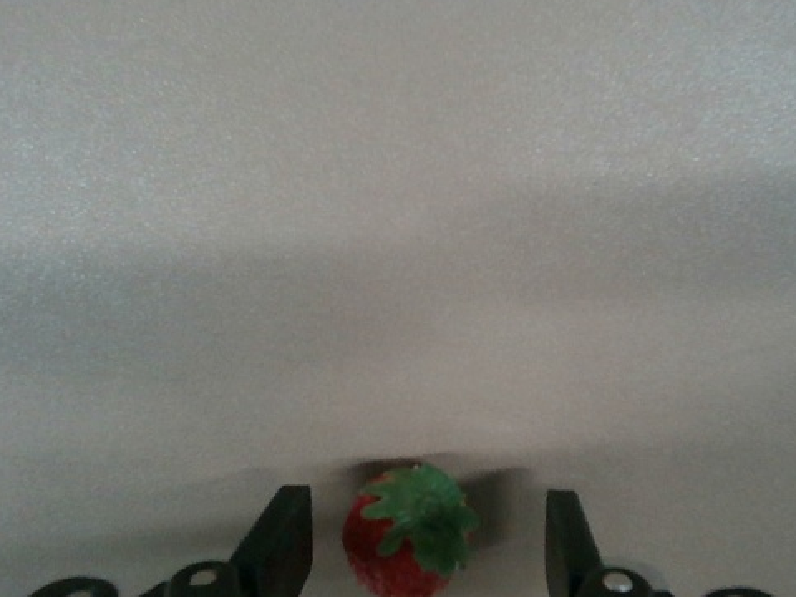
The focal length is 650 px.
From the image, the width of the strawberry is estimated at 3.4 centimeters.
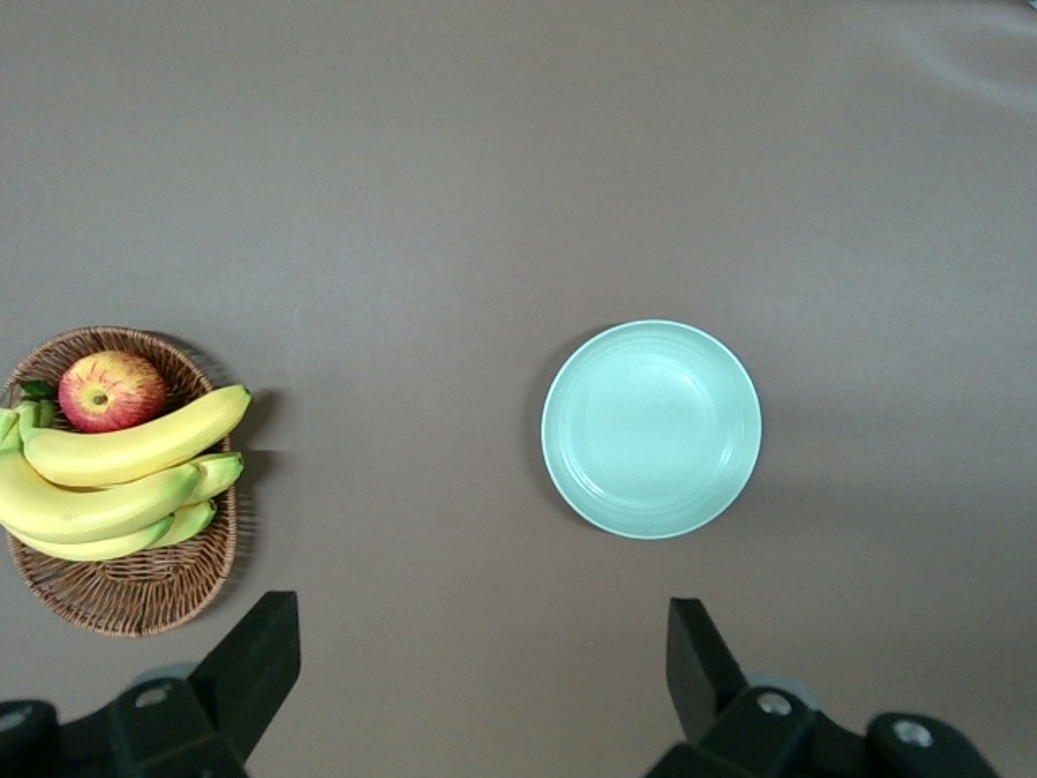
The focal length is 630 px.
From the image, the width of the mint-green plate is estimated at 19.8 centimeters.
